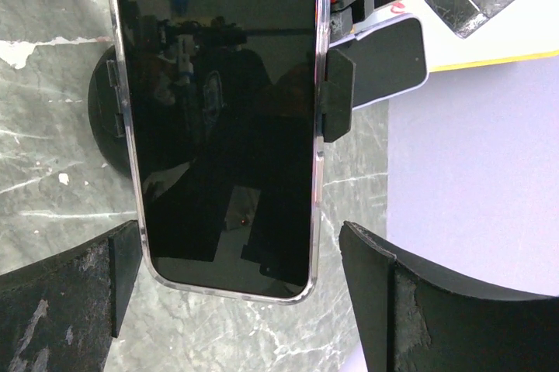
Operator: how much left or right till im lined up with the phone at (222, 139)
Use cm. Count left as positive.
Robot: +0.6
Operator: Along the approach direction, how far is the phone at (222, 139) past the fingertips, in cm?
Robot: 0.7
